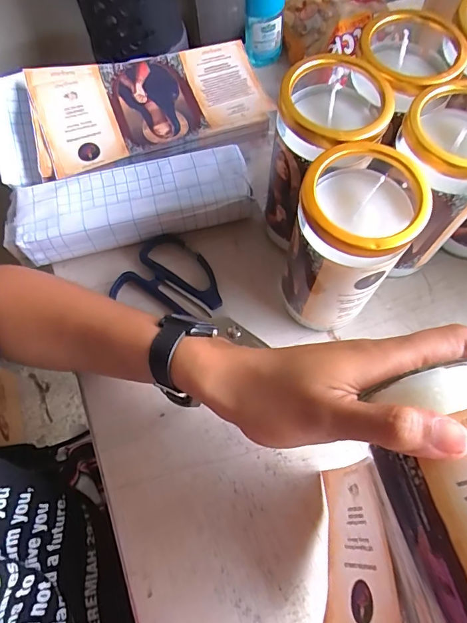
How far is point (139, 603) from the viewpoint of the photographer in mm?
273

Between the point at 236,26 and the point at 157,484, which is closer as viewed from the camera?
the point at 157,484

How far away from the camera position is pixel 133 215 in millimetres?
345

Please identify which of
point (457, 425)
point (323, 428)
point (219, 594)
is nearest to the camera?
point (457, 425)

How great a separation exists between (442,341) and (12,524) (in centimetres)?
30.3

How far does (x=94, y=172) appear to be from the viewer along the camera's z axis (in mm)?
364

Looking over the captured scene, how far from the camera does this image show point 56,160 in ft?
1.220

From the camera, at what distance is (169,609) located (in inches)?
10.64

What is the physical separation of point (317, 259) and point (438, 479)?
0.127 metres

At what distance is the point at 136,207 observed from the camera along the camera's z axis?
349mm

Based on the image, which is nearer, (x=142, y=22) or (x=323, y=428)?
(x=323, y=428)

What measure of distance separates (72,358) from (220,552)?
0.549ft

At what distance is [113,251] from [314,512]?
269mm

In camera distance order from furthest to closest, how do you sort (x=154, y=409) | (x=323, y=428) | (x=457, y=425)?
(x=154, y=409)
(x=323, y=428)
(x=457, y=425)

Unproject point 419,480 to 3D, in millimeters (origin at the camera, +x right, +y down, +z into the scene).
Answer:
(78, 71, 174)

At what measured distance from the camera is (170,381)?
232 mm

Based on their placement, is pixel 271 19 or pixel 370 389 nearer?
pixel 370 389

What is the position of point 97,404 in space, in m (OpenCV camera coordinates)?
(-0.105, 0.072, 0.319)

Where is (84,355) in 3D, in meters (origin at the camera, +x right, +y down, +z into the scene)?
(-0.099, 0.029, 0.272)

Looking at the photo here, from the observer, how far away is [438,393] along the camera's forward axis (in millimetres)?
181

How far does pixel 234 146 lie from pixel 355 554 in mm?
328

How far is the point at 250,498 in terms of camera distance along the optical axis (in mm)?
298

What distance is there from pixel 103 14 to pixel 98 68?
43 millimetres
